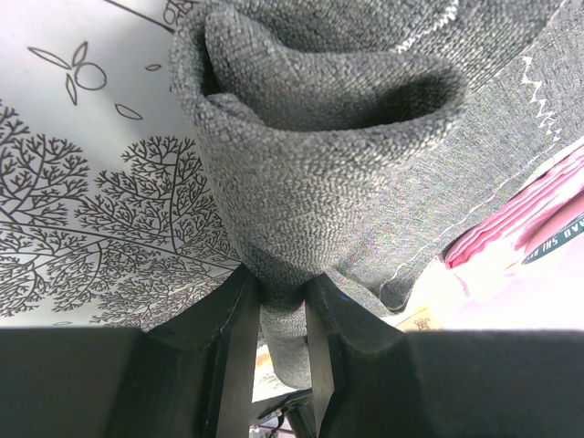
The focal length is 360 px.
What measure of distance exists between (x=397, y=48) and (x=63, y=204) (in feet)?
0.29

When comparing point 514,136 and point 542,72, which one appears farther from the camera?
point 514,136

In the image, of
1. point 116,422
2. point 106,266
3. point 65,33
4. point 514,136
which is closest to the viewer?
point 116,422

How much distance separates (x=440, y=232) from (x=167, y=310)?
17.7 cm

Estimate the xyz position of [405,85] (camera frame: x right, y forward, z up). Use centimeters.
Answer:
(2.5, 7.4, 2.8)

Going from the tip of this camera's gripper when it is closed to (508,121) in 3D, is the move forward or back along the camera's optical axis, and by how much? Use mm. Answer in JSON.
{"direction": "forward", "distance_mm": 21}

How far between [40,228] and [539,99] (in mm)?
208

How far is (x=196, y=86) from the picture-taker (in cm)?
6.9

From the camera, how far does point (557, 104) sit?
0.592 feet

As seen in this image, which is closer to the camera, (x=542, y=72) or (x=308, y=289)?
(x=308, y=289)

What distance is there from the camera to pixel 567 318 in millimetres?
742

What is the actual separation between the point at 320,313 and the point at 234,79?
57mm

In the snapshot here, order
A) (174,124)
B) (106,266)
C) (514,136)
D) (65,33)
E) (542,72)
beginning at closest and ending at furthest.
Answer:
1. (65,33)
2. (174,124)
3. (106,266)
4. (542,72)
5. (514,136)

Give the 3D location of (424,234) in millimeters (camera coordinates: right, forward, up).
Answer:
(89, 226, -8)

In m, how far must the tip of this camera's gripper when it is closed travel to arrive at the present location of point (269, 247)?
0.05

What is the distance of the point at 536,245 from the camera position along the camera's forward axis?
0.42 meters

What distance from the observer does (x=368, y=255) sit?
0.21m

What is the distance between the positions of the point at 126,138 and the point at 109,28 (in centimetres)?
2.5

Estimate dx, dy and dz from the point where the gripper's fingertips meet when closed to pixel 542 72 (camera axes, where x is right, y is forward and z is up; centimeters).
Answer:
(11.2, 0.2, 8.2)

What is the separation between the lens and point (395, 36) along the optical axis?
7.6 centimetres

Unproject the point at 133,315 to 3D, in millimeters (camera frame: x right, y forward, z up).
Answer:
(-63, 147, -38)

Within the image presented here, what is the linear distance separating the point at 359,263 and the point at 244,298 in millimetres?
129

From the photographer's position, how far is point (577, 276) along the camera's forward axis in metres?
0.75

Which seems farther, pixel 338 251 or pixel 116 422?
pixel 338 251

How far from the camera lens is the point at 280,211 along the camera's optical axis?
83 millimetres

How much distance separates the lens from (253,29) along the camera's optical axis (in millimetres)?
67

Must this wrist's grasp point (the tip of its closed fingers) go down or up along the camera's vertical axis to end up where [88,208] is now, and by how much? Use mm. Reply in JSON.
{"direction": "up", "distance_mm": 22}
